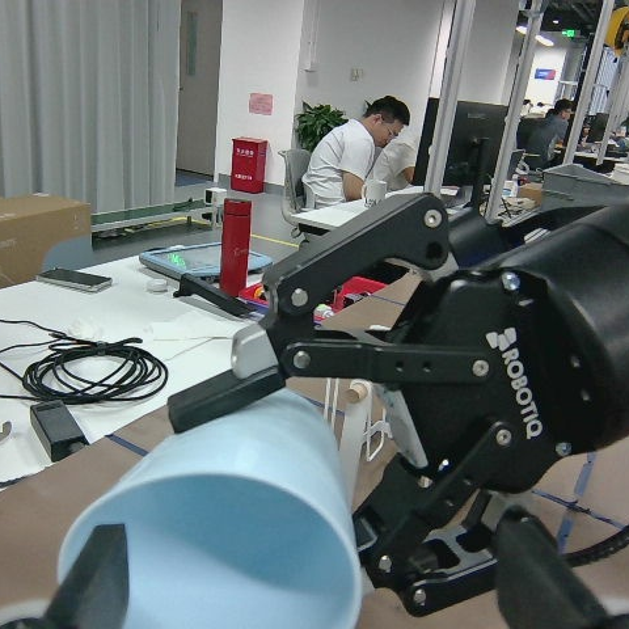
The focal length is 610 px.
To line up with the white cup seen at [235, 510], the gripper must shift left.
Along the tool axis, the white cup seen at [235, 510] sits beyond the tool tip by 2.8 centimetres.
